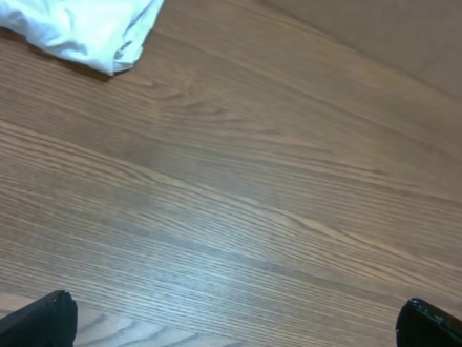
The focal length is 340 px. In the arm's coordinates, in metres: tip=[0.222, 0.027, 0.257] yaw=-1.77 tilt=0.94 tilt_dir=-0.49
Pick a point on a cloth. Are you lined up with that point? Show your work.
Cloth: at (92, 32)
Where the gripper would land, going straight down: (131, 333)
Offset right in the image ≈ -0.091 m
Offset up in the image ≈ 0.310 m
Image right, in the arm's axes = (cos(yaw), sin(yaw)) = (cos(-1.77), sin(-1.77)) = (-0.198, -0.980)
Image up, in the arm's axes = (-sin(yaw), cos(yaw)) = (0.980, -0.198)
Move = offset right · image right + offset up · image up = -0.091 · (-0.198, -0.980) + 0.310 · (0.980, -0.198) = (0.322, 0.028) m
Target = tip + move = (0.222, 0.027) + (0.322, 0.028) = (0.544, 0.055) m
Length of the move = √(0.322² + 0.028²) = 0.323 m
Lined up (within 0.02 m)? 0.323 ≥ 0.02, so no
